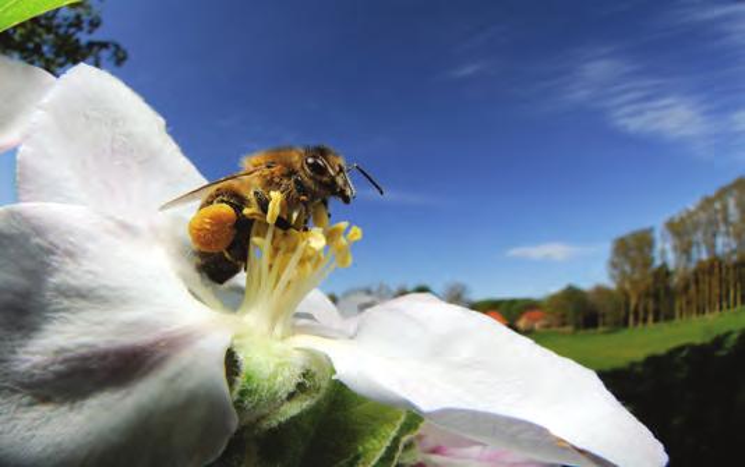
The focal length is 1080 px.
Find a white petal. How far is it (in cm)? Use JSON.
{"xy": [101, 149], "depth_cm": 7.0}
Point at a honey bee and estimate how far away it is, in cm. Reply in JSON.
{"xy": [253, 201], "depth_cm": 7.3}
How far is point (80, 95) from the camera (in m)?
0.070
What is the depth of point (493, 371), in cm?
6.5
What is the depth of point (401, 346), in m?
0.069
